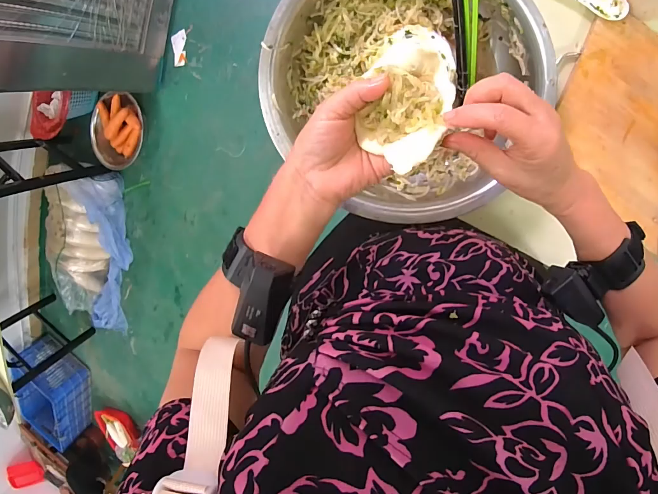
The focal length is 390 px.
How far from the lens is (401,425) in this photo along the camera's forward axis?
17.8 cm

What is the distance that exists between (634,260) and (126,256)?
1692mm

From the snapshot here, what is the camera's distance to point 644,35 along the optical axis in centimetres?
34.2

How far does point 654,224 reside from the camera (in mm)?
417

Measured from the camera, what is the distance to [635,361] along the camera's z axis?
8.71 inches

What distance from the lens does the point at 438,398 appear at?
18.6 cm

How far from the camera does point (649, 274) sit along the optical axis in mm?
244

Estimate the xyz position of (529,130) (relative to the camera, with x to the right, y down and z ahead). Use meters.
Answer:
(0.124, -0.070, 0.212)

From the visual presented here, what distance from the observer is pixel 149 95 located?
129.8cm

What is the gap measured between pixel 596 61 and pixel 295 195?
0.42 m

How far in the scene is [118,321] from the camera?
1.71m

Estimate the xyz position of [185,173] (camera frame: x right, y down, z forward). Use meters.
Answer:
(-0.537, -0.260, 1.374)

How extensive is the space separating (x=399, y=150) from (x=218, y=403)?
0.20 metres

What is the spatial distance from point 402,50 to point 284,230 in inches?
6.55

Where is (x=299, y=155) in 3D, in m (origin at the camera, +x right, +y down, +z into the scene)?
(-0.022, -0.068, 0.288)

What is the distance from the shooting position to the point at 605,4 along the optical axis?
34.0 centimetres
